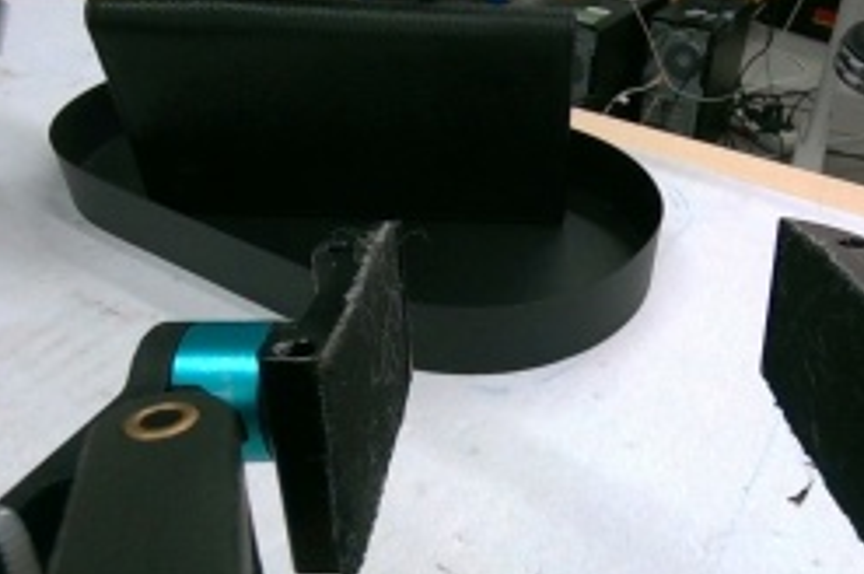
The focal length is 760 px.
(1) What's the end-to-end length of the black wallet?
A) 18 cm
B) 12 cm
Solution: A
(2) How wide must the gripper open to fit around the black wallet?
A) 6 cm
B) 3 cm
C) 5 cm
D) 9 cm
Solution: D
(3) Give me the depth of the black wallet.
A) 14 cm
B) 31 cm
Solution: B
